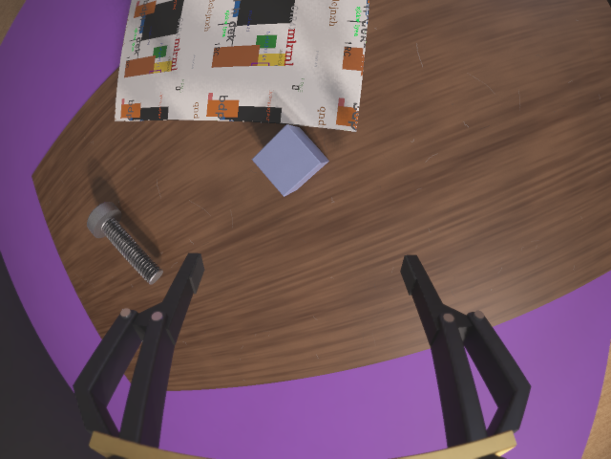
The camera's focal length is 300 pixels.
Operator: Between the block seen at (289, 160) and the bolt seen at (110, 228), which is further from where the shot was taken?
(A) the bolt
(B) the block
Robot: A
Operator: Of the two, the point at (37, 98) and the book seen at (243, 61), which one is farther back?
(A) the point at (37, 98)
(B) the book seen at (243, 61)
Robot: A
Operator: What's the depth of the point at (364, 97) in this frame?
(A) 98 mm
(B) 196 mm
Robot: B
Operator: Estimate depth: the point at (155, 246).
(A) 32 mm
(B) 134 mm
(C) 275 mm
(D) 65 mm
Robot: C
